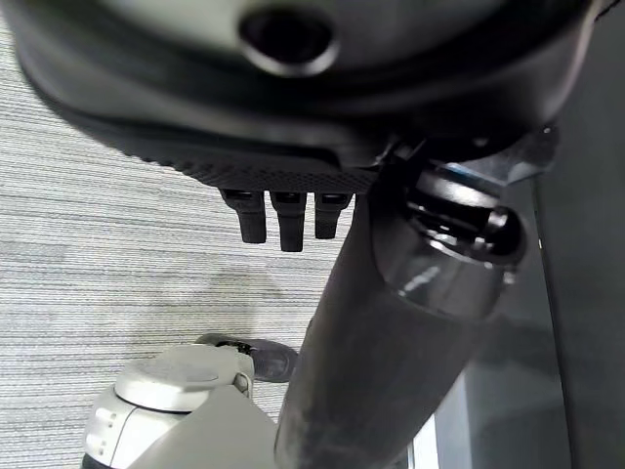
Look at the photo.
Which one's further back, pixel column 521, row 151 or pixel column 594, row 321?
pixel column 594, row 321
Say the depth of pixel column 575, row 316.
56.5 centimetres
What's the range from the camera to pixel column 34, row 276?
50.0 centimetres
For pixel column 338, row 152 and pixel column 456, row 407, whose distance to the camera is larger?
pixel column 456, row 407
Is pixel column 222, row 221 out past 90 centimetres from the camera? Return a boolean.
false
Pixel column 222, row 221 and pixel column 338, row 152: distance?
59.6 centimetres
